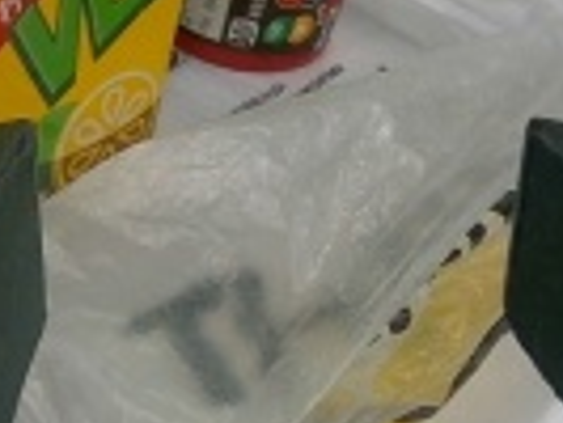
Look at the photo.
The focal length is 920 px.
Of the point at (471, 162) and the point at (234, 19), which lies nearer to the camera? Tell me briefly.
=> Pretty sure it's the point at (471, 162).
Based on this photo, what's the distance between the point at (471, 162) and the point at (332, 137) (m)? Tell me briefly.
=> I'd say 0.035 m.
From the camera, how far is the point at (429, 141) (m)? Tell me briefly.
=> 0.173 m, roughly.
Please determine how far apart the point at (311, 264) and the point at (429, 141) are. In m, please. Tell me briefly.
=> Approximately 0.039 m.
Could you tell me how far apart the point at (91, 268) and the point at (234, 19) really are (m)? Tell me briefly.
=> Straight line: 0.152 m.
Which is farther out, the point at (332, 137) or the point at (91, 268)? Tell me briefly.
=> The point at (332, 137) is deeper.
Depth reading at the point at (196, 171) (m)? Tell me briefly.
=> Somewhere near 0.144 m.
